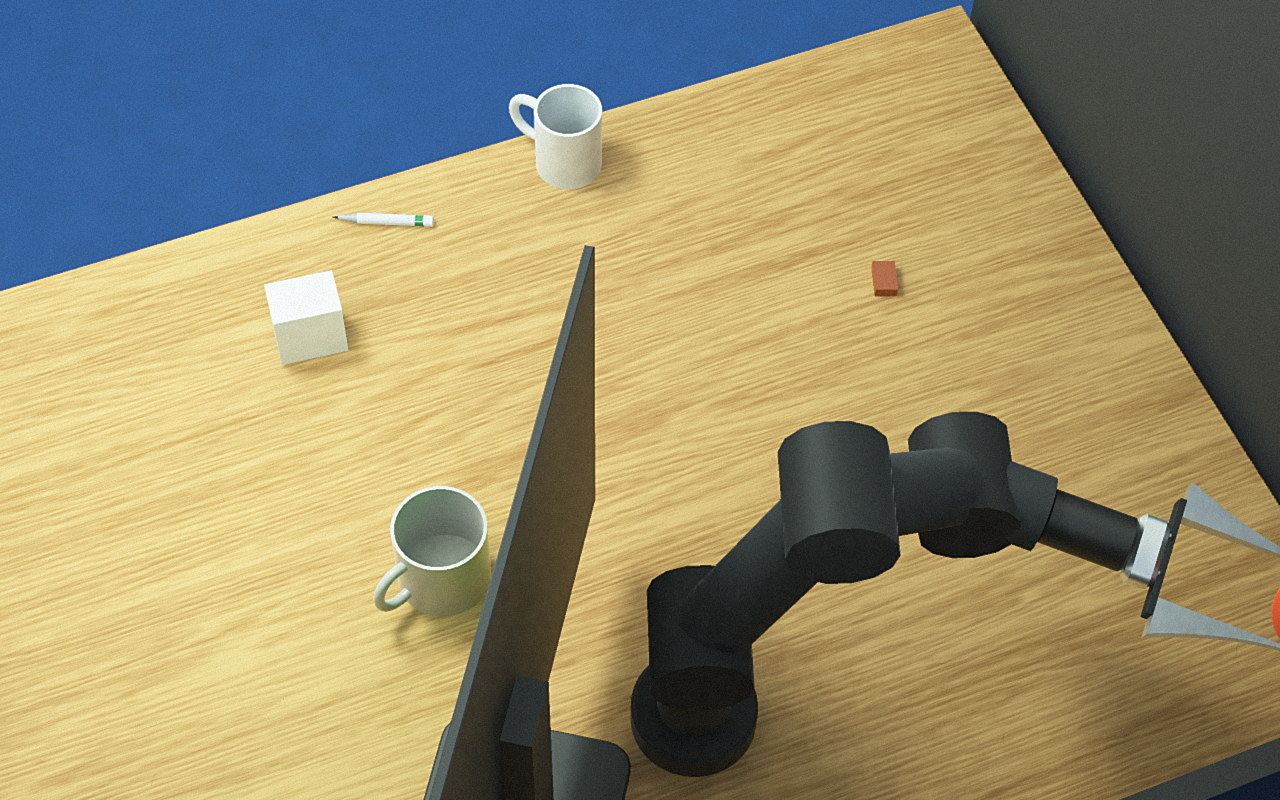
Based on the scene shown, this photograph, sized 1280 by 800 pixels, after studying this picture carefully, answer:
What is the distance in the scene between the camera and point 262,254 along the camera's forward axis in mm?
2292

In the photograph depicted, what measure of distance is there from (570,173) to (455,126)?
47.48 inches

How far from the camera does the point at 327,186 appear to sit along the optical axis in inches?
134.91

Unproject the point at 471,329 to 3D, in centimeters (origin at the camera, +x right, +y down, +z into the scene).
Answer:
(-16.7, -7.0, 224.6)

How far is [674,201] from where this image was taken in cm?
233.7

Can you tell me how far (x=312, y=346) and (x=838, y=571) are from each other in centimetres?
71.3

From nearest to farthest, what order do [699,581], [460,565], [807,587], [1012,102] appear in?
[807,587]
[699,581]
[460,565]
[1012,102]

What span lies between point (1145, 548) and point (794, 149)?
68.2 cm

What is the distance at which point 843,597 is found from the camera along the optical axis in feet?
6.86

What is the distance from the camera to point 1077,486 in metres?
2.16

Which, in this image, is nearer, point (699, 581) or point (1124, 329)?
point (699, 581)

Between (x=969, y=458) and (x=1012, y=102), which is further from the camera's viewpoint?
(x=1012, y=102)

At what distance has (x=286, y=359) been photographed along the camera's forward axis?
7.264ft

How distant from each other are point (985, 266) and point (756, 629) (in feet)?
2.09

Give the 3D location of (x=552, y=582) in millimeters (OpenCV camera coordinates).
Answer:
(-71, 149, 1856)

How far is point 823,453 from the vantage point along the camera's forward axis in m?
1.68

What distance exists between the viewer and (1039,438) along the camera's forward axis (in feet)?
7.18
